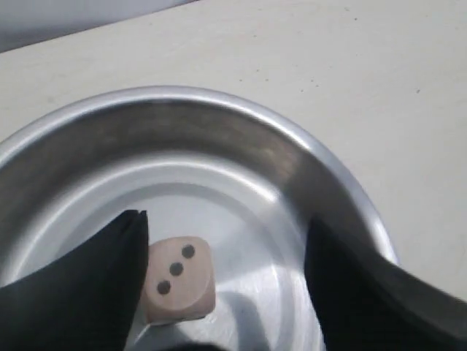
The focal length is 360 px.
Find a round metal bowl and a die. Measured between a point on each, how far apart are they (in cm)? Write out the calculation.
Round metal bowl: pixel (220, 170), depth ≈ 20.0 cm
Die: pixel (179, 290), depth ≈ 13.8 cm
Difference in the image plane ≈ 4.6 cm
Depth difference = 20.0 - 13.8 = 6.2 cm
Total distance = √(difference in the image plane² + depth difference²) = √(4.6² + 6.2²) = 7.7 cm
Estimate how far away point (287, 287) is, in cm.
17.5
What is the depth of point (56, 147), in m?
0.162
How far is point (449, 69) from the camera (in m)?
0.274
